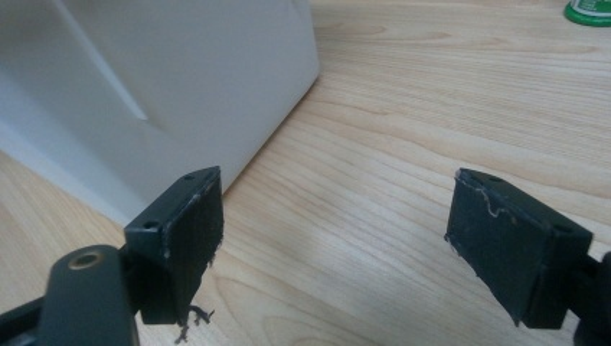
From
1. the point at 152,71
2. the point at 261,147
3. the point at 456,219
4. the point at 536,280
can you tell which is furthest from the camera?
the point at 261,147

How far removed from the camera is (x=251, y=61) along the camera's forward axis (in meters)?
0.157

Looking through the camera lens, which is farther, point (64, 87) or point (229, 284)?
point (229, 284)

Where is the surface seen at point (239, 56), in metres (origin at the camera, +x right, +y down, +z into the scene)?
(-0.031, -0.056, 0.150)

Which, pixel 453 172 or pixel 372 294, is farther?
pixel 453 172

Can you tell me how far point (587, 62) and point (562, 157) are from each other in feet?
0.259

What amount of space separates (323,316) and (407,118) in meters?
0.118

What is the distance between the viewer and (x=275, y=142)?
19.3 cm

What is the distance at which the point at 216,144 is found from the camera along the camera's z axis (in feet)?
0.510

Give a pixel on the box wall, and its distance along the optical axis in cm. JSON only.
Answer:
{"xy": [180, 80], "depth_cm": 12.8}

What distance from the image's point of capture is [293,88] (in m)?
0.195

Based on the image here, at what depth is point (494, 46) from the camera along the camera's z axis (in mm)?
205

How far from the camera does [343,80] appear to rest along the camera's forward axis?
0.219m

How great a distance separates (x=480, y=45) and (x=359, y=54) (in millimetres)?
82

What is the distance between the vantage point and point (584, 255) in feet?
0.207

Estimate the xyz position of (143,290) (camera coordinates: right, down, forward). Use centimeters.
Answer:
(-3.5, 2.5, 6.7)

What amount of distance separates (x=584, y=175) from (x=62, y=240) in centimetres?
26.7

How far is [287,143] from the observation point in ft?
0.622
